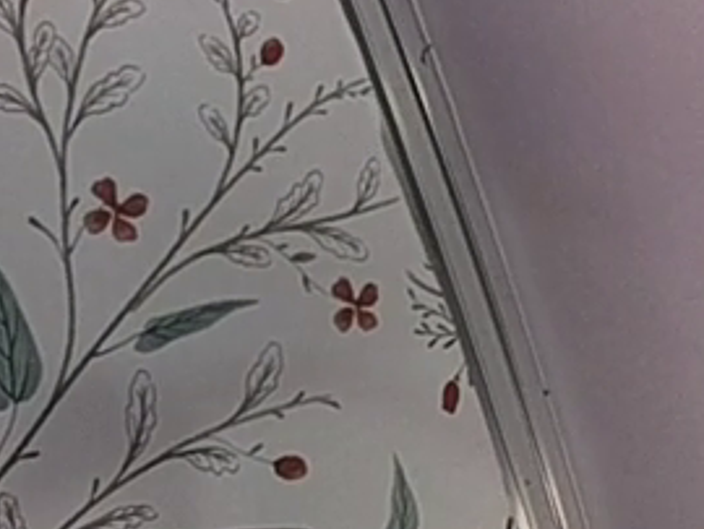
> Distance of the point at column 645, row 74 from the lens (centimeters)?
24.2 cm
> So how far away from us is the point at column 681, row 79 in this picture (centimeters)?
23.2 cm
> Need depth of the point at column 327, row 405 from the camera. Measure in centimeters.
20.5 cm
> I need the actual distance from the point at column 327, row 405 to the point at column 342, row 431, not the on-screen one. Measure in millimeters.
7 mm
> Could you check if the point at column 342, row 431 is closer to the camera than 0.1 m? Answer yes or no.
no
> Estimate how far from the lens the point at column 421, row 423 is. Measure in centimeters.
21.9 cm
